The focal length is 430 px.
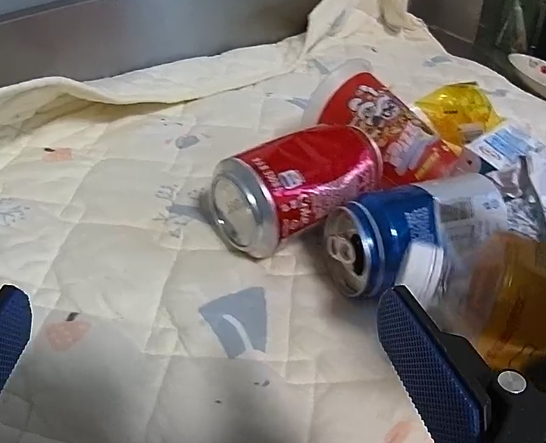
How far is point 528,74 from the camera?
0.660m

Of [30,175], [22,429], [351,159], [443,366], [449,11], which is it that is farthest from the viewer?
[449,11]

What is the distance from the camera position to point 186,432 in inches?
7.35

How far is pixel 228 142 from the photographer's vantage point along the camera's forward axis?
37.2 centimetres

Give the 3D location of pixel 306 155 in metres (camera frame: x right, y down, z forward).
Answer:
(0.021, -0.041, 0.266)

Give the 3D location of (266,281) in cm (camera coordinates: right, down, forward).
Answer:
(-0.3, 3.7, 26.4)

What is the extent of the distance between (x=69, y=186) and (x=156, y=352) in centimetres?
16.0

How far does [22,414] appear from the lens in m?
0.172

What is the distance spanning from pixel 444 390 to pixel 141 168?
11.67 inches

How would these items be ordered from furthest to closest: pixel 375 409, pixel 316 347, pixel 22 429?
1. pixel 316 347
2. pixel 375 409
3. pixel 22 429

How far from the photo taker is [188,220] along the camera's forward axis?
0.967ft

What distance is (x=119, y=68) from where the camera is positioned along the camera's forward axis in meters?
0.401

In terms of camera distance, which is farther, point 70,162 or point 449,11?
point 449,11

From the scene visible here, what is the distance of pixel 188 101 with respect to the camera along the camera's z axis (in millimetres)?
419

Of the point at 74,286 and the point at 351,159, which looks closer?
the point at 74,286

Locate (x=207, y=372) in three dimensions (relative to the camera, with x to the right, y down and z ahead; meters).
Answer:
(-0.032, 0.079, 0.213)

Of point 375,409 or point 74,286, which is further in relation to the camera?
point 74,286

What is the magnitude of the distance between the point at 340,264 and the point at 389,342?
14.2cm

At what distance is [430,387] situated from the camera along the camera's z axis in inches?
3.52

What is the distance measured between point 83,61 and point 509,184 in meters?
0.385

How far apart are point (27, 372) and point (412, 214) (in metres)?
0.223

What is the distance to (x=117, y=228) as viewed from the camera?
0.914 feet

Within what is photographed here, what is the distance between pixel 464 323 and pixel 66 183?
0.937 ft
